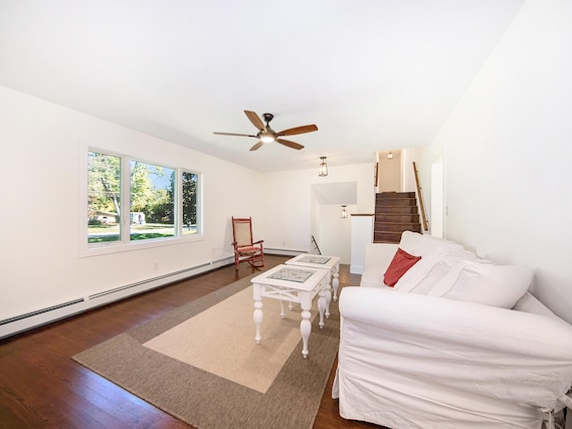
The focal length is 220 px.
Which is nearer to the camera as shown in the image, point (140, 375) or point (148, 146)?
point (140, 375)

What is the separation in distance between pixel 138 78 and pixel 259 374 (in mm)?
2559

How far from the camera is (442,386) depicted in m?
1.00

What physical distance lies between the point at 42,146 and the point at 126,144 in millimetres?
840

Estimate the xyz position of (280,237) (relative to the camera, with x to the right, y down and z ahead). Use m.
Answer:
(-0.14, 0.63, 5.95)

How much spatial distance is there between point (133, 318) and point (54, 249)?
43.5 inches

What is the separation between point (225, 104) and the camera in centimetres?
229

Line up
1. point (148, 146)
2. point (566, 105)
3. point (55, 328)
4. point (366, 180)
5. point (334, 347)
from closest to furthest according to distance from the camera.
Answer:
point (566, 105), point (334, 347), point (55, 328), point (148, 146), point (366, 180)

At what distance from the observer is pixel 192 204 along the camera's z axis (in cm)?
416

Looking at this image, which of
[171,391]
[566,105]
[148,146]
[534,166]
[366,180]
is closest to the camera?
[566,105]

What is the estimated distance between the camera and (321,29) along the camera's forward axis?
1367 mm

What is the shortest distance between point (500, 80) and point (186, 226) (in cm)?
431

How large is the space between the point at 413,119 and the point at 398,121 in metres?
0.17

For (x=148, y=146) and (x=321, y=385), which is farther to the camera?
(x=148, y=146)

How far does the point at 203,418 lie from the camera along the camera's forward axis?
1201 mm

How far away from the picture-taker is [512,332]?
84cm

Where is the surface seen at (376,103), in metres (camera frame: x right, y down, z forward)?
(0.96, -1.17, 2.30)

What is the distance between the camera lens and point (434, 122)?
2.78 meters

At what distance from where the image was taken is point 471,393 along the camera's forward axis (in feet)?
3.13

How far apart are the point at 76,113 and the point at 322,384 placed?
11.9 feet

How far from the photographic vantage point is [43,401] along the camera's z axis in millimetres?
1323

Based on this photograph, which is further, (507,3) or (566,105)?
(507,3)

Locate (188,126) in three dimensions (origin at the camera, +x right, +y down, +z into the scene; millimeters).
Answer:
(-1292, -1173, 2875)
